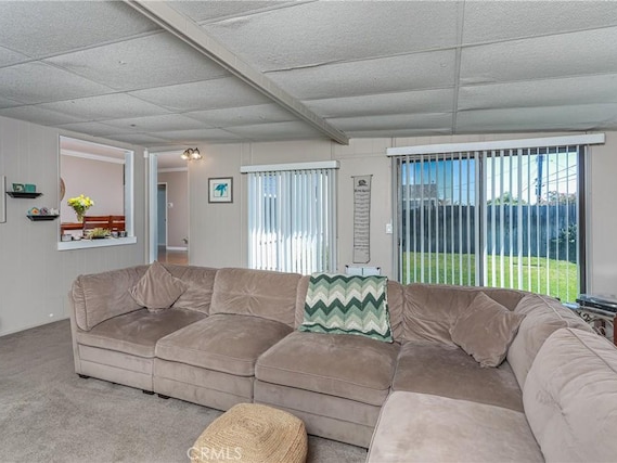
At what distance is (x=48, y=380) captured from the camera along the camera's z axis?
9.36 ft

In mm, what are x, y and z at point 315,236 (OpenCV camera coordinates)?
(96, 77, 4812)

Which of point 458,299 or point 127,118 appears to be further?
point 127,118

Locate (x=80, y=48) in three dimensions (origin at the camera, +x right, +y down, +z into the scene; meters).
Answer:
(-1.44, -1.16, 2.23)

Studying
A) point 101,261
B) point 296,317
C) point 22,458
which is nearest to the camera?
point 22,458

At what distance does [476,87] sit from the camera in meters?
2.63

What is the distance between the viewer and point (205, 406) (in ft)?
7.89

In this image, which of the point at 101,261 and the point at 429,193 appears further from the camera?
the point at 101,261

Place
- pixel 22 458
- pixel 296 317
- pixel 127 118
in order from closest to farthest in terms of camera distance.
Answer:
pixel 22 458 → pixel 296 317 → pixel 127 118

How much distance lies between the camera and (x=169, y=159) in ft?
28.4

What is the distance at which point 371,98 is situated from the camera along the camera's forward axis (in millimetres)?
2961

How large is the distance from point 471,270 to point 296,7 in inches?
137

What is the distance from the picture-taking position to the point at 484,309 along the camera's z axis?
2173 mm

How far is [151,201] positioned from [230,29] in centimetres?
440

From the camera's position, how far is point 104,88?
9.62 ft

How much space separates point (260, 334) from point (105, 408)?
1159 millimetres

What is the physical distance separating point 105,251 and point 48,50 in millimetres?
3447

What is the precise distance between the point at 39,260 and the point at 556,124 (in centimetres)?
608

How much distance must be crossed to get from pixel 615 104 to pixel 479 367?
2.64m

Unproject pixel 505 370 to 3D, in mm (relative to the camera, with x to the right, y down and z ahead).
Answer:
(1115, 784, 1912)

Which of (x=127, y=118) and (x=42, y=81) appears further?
(x=127, y=118)

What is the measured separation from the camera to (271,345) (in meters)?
2.41

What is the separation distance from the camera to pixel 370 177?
14.9 feet
